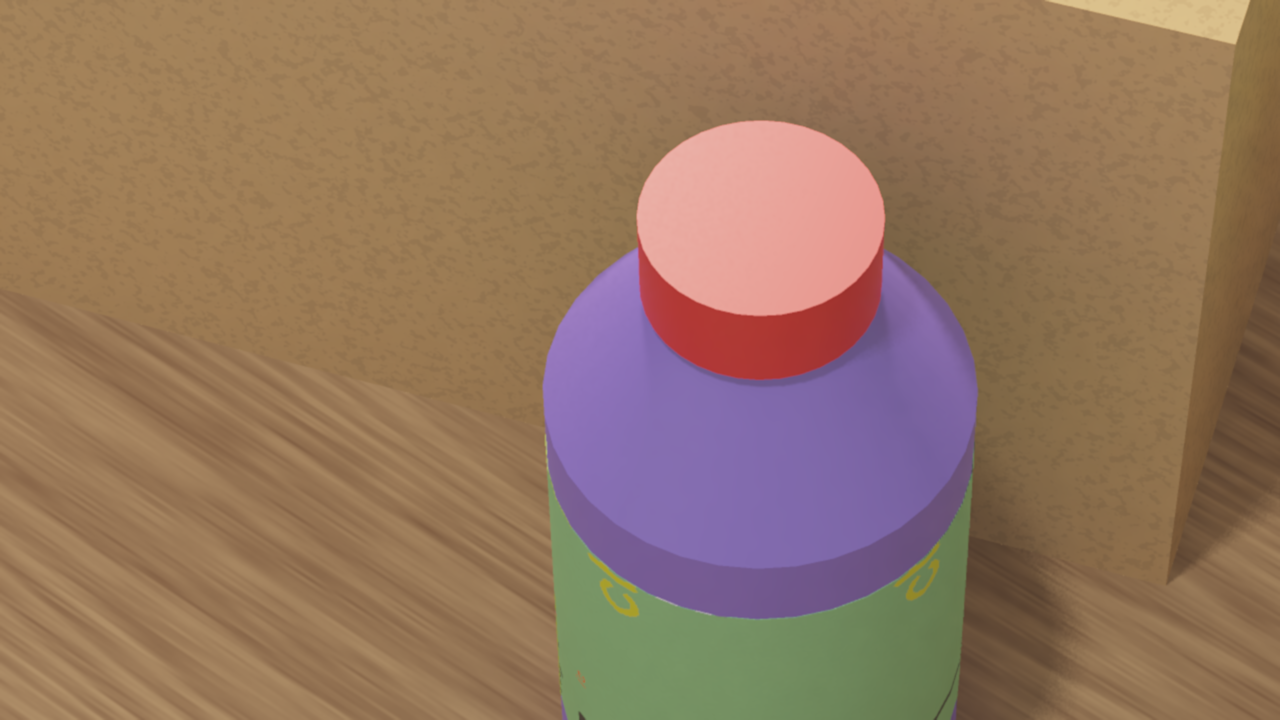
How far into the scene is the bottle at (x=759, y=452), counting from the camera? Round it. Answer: 58 cm.
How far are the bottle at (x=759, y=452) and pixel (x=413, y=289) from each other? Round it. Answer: 11 cm.
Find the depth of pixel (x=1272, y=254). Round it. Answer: 71 cm.
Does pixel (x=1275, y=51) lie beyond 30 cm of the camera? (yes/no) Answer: Yes.
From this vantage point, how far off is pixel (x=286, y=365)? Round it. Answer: 70 cm.
